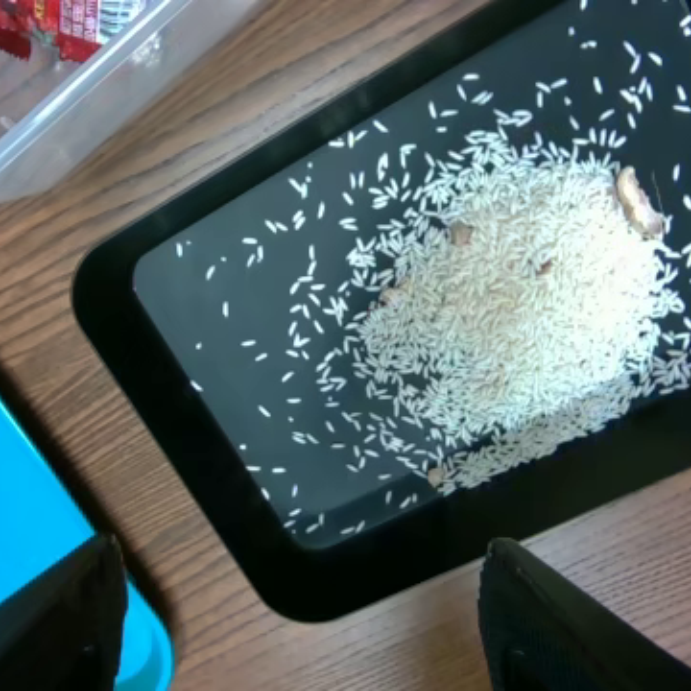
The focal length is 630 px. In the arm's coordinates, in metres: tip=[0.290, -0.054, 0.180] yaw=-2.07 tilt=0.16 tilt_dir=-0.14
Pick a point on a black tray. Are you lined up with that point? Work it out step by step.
Black tray: at (319, 574)
Spot straight below the gripper: (326, 307)
Error right in the picture ≈ 0.000 m
Error up in the picture ≈ -0.128 m
Picture right, in the arm's axes = (cos(yaw), sin(yaw)) = (cos(-2.07), sin(-2.07)) = (-0.479, -0.878)
Picture up, in the arm's axes = (-sin(yaw), cos(yaw)) = (0.878, -0.479)
Move = error right × picture right + error up × picture up = 0.000 × (-0.479, -0.878) + (-0.128) × (0.878, -0.479) = (-0.112, 0.061) m
Target = tip + move = (0.290, -0.054) + (-0.112, 0.061) = (0.178, 0.007) m
Length of the move = √((-0.112)² + 0.061²) = 0.128 m
Lined up (within 0.02 m)? 0.128 ≥ 0.02, so no
